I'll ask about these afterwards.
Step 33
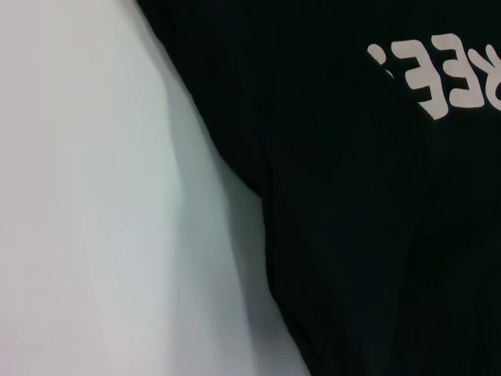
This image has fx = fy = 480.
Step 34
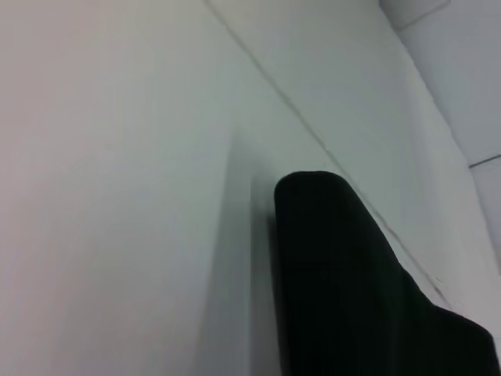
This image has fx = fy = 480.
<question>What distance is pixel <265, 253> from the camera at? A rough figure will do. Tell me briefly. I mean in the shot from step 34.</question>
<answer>About 23 cm from the camera.</answer>
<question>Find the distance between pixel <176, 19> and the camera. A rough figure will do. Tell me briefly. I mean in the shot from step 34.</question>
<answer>Maybe 24 cm.</answer>
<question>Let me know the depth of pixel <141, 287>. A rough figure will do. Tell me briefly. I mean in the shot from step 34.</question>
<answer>Around 16 cm.</answer>
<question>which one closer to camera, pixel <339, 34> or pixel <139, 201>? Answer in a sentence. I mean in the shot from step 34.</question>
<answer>Pixel <139, 201> is nearer.</answer>
